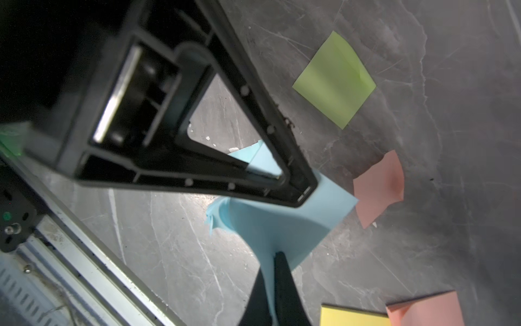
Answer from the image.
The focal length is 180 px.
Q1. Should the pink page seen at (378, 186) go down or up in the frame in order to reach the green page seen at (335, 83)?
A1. up

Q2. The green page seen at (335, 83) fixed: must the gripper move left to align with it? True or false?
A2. false

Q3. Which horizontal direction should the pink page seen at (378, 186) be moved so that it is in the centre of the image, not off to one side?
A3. left

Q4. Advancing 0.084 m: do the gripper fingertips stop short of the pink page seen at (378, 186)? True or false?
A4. true

